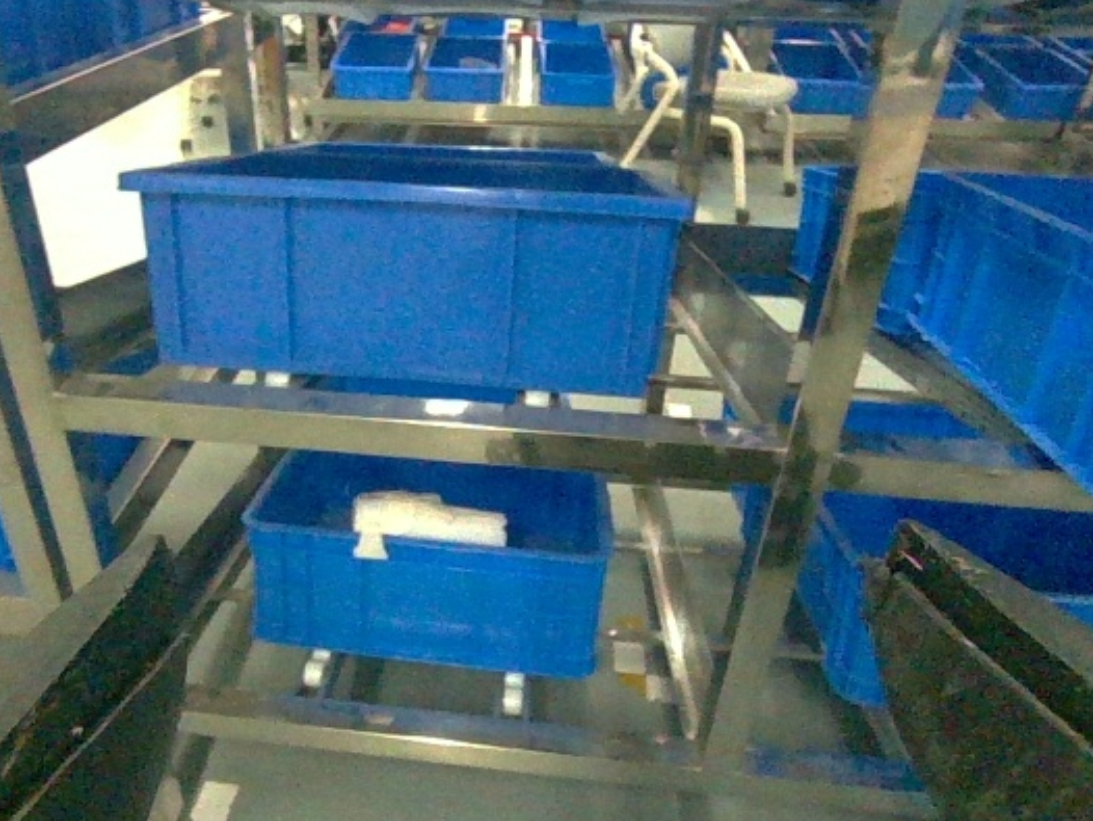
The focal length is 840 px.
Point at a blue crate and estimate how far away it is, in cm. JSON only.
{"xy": [514, 607], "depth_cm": 95.7}
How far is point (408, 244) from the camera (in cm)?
69.1
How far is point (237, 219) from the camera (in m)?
0.703
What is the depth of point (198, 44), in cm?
115.1
